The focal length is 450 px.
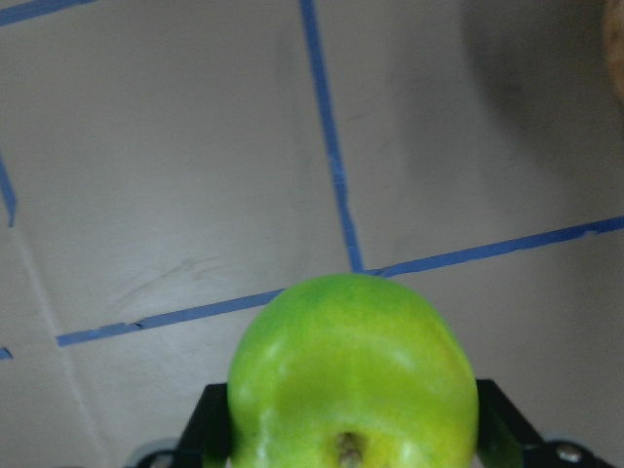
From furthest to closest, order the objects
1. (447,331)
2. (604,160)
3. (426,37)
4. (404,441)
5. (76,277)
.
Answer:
1. (76,277)
2. (604,160)
3. (426,37)
4. (447,331)
5. (404,441)

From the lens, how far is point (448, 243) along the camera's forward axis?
1.129 feet

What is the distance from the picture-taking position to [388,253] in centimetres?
34.6

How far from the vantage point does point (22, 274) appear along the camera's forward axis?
35.1cm

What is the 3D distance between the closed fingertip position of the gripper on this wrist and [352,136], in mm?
207

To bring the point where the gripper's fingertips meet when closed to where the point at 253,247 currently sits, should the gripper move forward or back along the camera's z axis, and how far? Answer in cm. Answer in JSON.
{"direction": "forward", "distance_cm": 18.5}

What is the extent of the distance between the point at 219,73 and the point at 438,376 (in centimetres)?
25.6

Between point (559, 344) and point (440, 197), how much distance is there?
16.1 cm

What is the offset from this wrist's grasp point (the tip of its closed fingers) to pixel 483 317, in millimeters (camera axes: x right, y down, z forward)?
(123, 9, 200)

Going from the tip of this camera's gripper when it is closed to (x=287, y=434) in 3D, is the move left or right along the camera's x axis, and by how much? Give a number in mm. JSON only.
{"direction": "left", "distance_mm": 19}

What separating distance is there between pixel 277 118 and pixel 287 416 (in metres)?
0.233

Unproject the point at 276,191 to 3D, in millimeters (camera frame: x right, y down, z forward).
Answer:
(-28, -31, 333)

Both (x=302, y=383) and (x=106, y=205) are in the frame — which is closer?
(x=302, y=383)

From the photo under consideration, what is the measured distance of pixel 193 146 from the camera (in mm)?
325

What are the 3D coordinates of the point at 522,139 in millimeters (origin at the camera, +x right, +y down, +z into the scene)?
(148, -67, 323)

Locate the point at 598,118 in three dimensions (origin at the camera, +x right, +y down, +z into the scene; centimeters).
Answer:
(20.1, -8.2, 31.9)

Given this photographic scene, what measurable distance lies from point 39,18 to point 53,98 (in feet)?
0.173

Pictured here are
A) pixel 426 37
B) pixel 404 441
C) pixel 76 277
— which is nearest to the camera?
pixel 404 441

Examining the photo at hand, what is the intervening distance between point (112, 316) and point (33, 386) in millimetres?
99

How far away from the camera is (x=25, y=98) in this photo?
317 mm

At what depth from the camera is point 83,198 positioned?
33.5 centimetres

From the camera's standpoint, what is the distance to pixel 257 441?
132mm

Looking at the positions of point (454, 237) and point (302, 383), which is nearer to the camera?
point (302, 383)

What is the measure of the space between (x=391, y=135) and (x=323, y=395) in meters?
0.231

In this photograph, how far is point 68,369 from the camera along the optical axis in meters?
0.373

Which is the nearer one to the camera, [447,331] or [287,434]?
[287,434]

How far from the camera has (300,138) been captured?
323 mm
